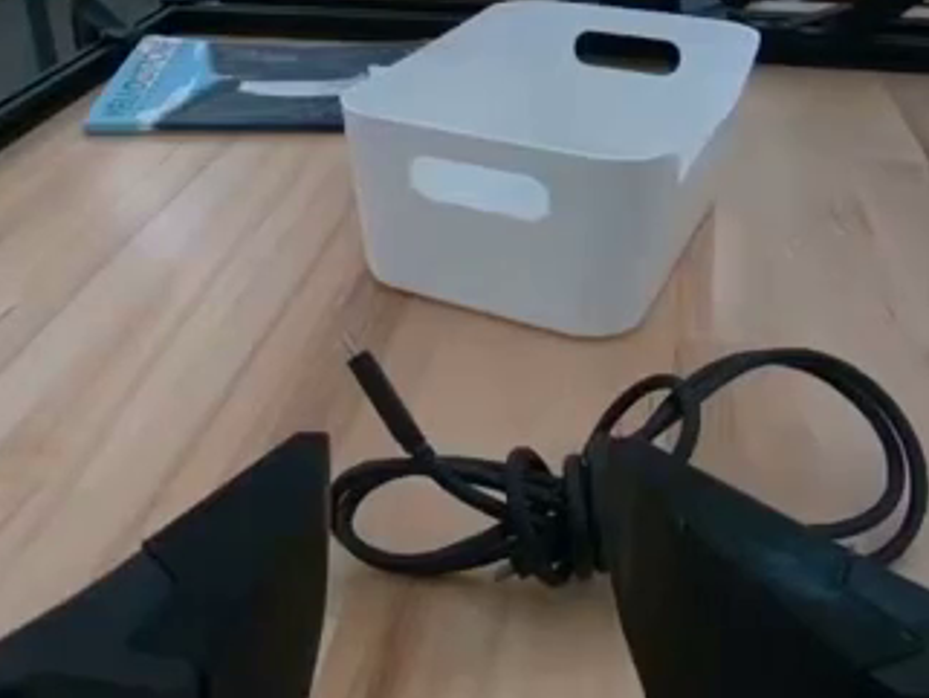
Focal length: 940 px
- lateral correction for the white bin near x=536, y=152: Right by 4.1 centimeters.
- the white bin near x=536, y=152 z-depth: 35.4 centimeters.
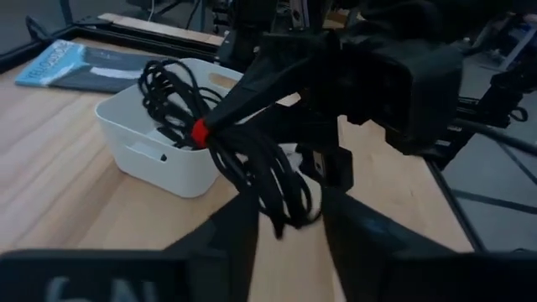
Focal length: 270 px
- lateral correction for the white bin near x=183, y=173: Left by 10.5 centimeters.
- the white bin near x=183, y=173 z-depth: 29.1 centimeters.
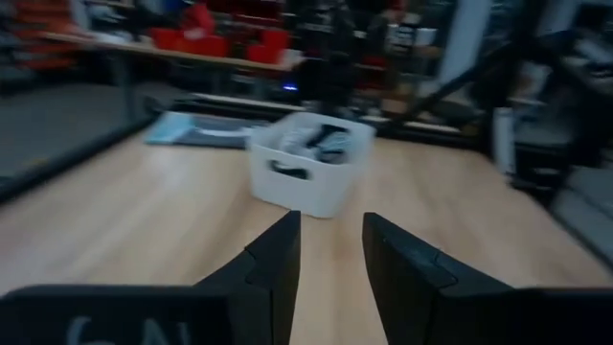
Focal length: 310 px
- lateral correction for the white bin near x=313, y=195: Left by 0.5 centimeters.
- the white bin near x=313, y=195 z-depth: 39.0 centimeters.
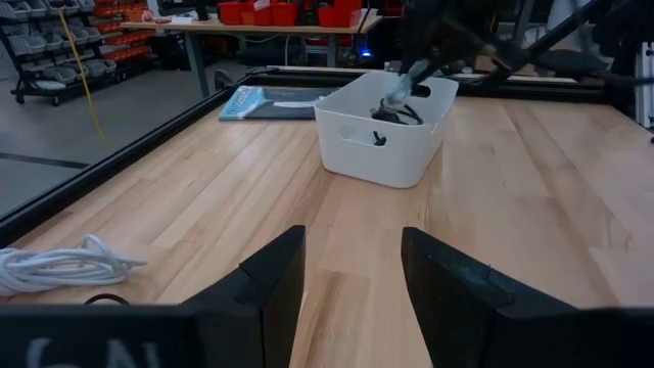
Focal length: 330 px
- lateral correction for the white bin near x=391, y=165: Right by 5.9 centimeters.
- the white bin near x=391, y=165 z-depth: 37.1 centimeters.
